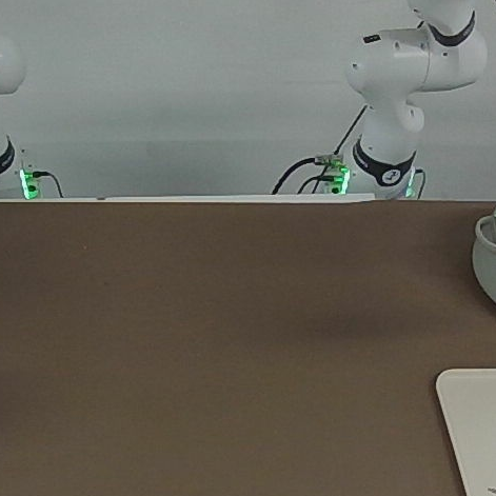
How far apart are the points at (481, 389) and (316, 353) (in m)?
0.259
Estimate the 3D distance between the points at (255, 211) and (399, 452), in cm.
53.0
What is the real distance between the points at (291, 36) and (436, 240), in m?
0.765
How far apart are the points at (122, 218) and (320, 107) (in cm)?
89.7
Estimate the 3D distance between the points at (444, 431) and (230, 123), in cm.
118.8
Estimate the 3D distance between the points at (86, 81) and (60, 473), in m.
1.187
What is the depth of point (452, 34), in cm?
106.7
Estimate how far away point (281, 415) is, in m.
0.985
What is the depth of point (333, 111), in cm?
184.1
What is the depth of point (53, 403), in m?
0.989
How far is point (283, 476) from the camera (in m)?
0.924
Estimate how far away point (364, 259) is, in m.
1.169
